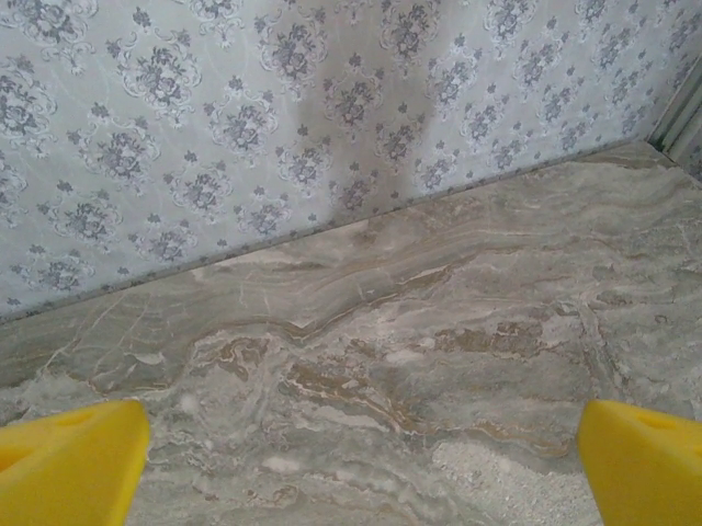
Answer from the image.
Q: I'm checking: the patterned back wall at (273, 110) further than 300 millimetres from the camera? True or false?
A: true
Q: Distance of the point at (482, 64) from camera < 600 millimetres? True or false?
A: true
Q: Is the point at (610, 152) or is the point at (672, 368) the farther one from the camera?
A: the point at (610, 152)
Q: Distance of the point at (281, 462) from the lens?
A: 386 millimetres
Q: For this image, is the camera closer to the point at (275, 271) or not, when compared with the point at (228, 141)? True or false?
A: false
